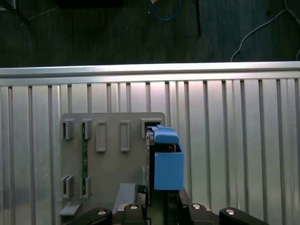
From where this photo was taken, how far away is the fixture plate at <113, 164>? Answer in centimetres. 36.4 cm from the camera.
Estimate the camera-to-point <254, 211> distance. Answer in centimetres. That's 38.2 cm.
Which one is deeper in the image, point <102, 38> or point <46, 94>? Point <102, 38> is the farther one.
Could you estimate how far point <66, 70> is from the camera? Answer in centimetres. Somewhere near 37.2 cm.
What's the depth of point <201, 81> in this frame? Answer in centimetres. I'd estimate 38.4 cm.
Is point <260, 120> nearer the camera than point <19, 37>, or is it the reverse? Point <260, 120> is nearer the lens.
